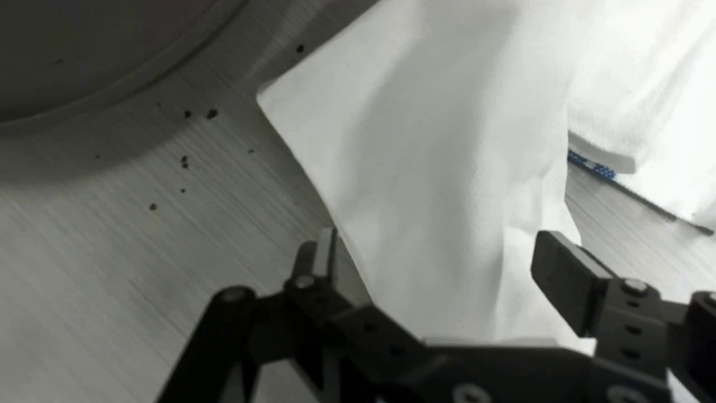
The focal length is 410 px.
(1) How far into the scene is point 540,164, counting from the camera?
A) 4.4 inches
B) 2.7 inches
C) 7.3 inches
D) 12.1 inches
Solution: C
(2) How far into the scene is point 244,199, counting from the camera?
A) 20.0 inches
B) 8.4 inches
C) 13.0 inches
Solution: B
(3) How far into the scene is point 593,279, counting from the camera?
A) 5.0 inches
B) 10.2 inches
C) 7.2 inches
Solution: A
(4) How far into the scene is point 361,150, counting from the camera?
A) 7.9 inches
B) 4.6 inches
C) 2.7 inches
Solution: A
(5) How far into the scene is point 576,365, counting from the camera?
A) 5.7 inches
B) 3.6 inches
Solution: B
